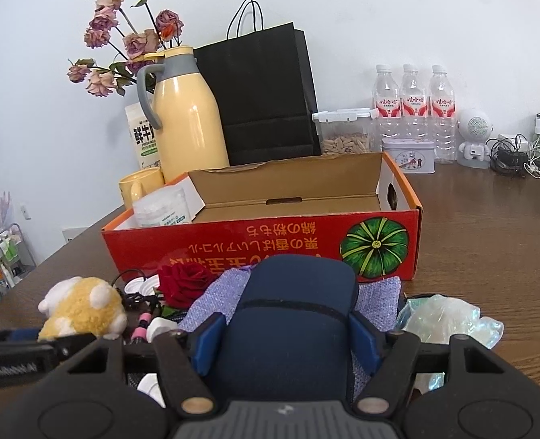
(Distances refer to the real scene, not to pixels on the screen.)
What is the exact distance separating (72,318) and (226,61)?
586mm

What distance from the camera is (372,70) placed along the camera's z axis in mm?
593

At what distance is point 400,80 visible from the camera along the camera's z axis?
57.6 centimetres

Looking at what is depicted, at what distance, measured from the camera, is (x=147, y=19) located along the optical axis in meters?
0.683

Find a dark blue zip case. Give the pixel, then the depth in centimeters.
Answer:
(294, 319), 12.1 centimeters

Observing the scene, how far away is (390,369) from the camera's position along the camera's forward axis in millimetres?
65

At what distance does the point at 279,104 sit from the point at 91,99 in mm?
723

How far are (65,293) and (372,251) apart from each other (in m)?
0.269

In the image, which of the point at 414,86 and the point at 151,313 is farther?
the point at 414,86

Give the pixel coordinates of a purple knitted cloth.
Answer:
(222, 299)

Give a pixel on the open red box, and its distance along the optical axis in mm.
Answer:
(266, 238), 256 mm

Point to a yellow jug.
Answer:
[186, 118]

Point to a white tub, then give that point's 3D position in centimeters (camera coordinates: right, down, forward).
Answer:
(162, 208), at (-12.3, -1.4, 32.7)

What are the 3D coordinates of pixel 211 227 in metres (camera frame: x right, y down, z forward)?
(-0.052, 0.006, 0.262)

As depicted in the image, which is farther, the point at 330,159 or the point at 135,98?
the point at 135,98

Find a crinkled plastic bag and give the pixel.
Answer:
[447,319]

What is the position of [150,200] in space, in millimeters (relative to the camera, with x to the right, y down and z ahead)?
(-140, -25, 332)

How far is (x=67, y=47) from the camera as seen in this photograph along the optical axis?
791 millimetres

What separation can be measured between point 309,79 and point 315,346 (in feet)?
1.976

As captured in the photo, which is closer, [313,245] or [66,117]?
[313,245]

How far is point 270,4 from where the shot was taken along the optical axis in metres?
0.590

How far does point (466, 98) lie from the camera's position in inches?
21.27

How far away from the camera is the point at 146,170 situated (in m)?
0.618
